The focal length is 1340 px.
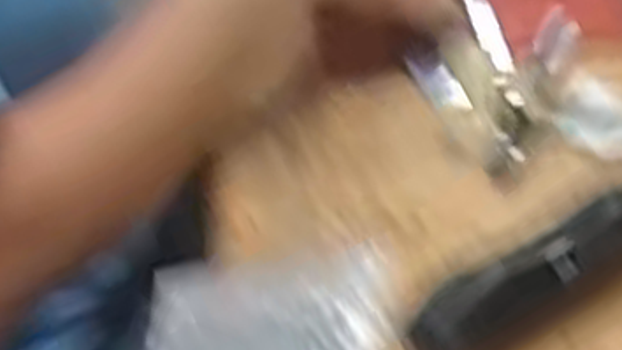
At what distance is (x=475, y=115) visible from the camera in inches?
24.55

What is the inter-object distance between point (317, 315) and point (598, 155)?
22.8cm

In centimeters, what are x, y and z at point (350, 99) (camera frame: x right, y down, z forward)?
(1.9, -3.7, 64.9)

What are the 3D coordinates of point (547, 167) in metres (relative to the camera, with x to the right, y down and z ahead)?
(0.106, -0.003, 0.599)

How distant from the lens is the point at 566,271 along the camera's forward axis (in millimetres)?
527

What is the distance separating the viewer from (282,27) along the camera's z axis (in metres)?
0.593

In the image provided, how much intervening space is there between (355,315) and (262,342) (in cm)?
3.4

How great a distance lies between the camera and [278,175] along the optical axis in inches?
24.65

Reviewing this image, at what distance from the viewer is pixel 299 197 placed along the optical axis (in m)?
0.611

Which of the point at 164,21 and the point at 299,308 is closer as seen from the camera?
the point at 299,308

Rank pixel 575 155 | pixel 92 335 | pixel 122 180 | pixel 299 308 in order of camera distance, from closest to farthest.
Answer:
pixel 299 308 < pixel 122 180 < pixel 575 155 < pixel 92 335

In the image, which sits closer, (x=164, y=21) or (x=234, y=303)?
(x=234, y=303)

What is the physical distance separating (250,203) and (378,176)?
0.060m

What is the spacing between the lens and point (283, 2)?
0.596 meters

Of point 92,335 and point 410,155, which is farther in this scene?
point 92,335

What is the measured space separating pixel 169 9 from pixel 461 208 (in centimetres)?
15.7

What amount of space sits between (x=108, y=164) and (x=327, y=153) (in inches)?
4.90

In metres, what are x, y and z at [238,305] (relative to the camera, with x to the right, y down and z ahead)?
(-0.024, 0.043, 0.444)

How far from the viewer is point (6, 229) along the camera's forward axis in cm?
52.4

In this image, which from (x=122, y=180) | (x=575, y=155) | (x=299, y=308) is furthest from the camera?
(x=575, y=155)

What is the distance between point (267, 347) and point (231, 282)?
3.4 centimetres

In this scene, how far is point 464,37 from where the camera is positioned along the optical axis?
0.678 m

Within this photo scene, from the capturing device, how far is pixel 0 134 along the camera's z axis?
51.3 cm
